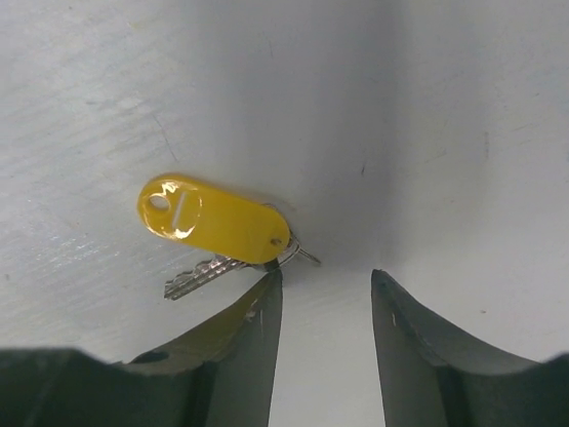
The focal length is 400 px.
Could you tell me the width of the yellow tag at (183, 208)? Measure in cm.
around 2.1 centimetres
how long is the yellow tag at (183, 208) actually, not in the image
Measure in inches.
around 1.9 inches
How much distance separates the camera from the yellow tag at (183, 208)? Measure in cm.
around 12.4 centimetres
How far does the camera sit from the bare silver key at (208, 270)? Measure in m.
around 0.143 metres
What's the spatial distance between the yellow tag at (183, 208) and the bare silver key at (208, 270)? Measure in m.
around 0.028 metres
